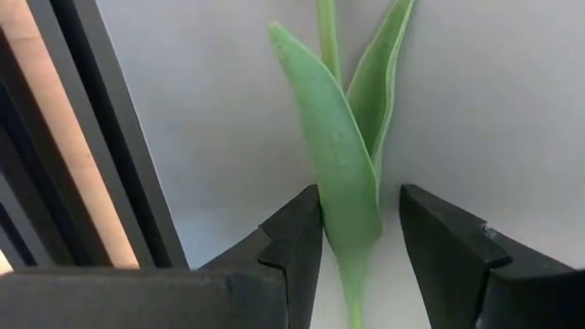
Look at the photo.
Query: The green stem @ column 326, row 25, relative to the gripper: left side or right side?
A. right
B. left
Result: B
Query: Current distance from fingertips to the leaf @ column 370, row 94?
A. 79 millimetres
B. 39 millimetres
Result: B
